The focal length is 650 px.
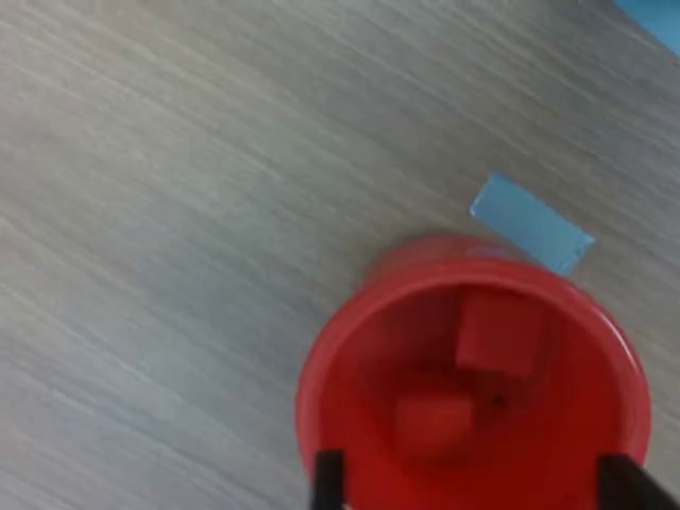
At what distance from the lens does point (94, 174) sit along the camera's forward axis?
24.7 cm

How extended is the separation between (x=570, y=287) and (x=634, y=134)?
0.287ft

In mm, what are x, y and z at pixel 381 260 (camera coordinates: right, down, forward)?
(16, 1, 239)

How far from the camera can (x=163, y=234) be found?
0.820 feet

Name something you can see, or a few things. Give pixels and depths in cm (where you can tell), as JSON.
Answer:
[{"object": "blue cup", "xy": [659, 16]}, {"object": "red cup", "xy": [473, 388], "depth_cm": 24.5}]

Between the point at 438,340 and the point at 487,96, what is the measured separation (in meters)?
0.091

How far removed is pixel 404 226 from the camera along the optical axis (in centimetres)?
24.1

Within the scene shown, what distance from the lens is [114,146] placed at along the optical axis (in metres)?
0.243

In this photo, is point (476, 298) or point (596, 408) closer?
point (596, 408)

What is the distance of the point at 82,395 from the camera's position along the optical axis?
27.0 centimetres

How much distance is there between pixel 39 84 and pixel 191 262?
3.33 inches

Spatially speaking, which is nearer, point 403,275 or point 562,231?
point 403,275

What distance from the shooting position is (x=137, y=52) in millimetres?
234

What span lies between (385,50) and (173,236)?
0.343 feet

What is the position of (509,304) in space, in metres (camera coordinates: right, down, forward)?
(0.058, 0.016, 0.222)

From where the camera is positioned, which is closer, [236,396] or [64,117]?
[64,117]

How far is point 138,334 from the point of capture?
0.857ft

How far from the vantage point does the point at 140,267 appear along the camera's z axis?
0.834ft
